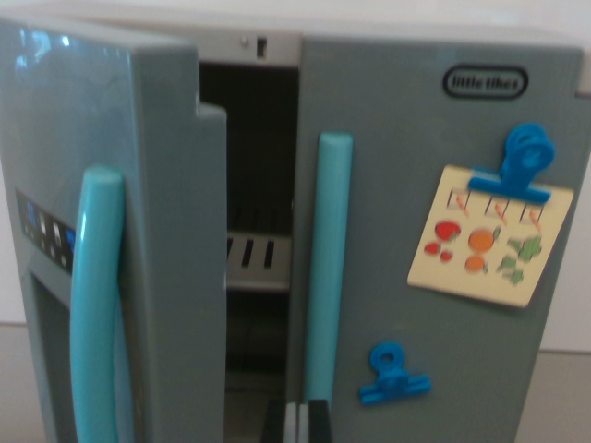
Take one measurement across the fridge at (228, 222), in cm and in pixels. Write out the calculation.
True span ≈ 34.5 cm
Edge pixels: (11, 222), (571, 222)
Span in pixels = 571 − 11 = 560 px
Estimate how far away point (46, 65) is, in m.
0.270
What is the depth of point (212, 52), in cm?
33.3
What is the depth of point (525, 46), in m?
0.319
